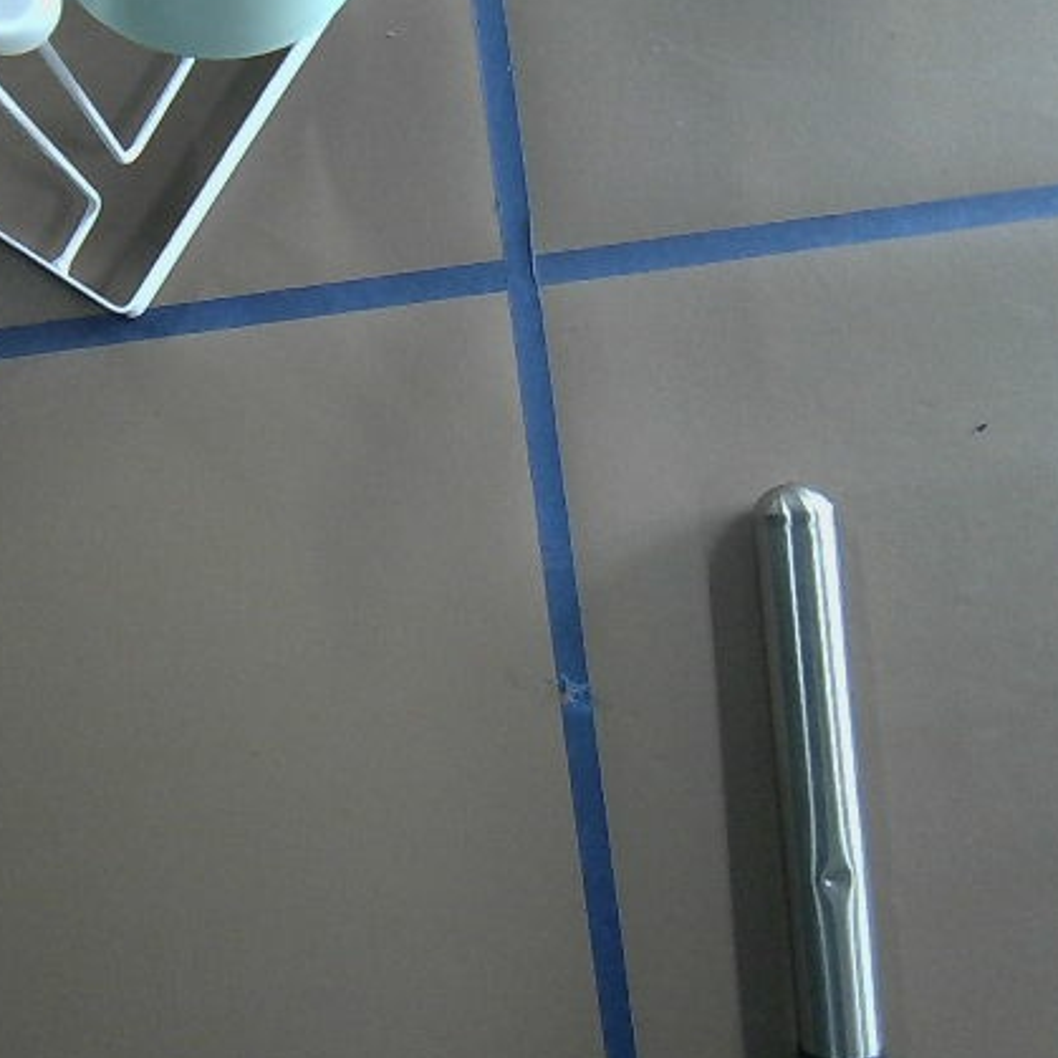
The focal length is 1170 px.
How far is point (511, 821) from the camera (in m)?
0.37
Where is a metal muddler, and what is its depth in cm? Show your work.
Location: (796, 518)
Endpoints: (780, 801), (858, 796)
Apparent size = sqrt((858 - 780)^2 + (801 - 796)^2) = 78 px
Actual size ≈ 2.3 cm
Depth = focal length * actual size / apparent size = 1170 * 2.3 / 78 = 34.5 cm
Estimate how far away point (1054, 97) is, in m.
0.36
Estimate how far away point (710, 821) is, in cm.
37.2
